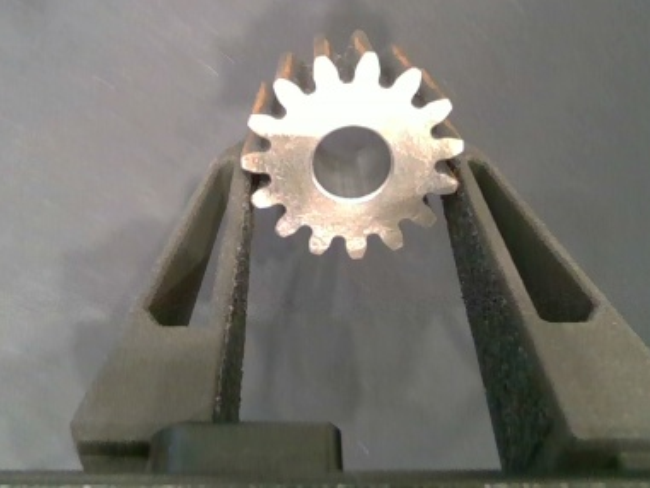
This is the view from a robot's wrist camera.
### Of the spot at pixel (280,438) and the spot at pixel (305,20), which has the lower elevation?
The spot at pixel (305,20).

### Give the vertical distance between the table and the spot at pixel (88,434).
Approx. 145 mm.

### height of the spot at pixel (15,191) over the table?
Approx. 0 mm.

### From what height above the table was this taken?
Approx. 197 mm.

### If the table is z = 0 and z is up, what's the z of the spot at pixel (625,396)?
Approx. 138 mm.

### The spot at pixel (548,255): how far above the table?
Approx. 114 mm.

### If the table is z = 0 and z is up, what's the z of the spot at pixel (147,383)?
Approx. 139 mm.

